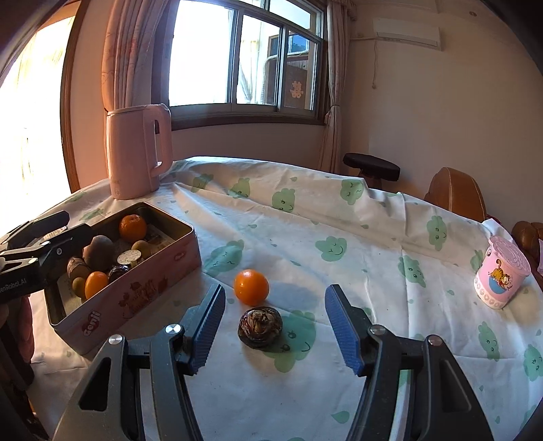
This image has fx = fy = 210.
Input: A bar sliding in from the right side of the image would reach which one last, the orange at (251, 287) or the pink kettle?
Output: the pink kettle
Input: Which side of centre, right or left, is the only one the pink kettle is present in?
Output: left
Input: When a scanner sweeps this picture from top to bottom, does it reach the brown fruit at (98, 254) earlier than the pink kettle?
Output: no
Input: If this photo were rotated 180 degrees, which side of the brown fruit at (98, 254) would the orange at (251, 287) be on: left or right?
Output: left
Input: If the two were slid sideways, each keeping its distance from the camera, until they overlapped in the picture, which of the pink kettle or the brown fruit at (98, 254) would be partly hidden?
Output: the pink kettle
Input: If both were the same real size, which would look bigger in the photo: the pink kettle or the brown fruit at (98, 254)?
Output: the brown fruit
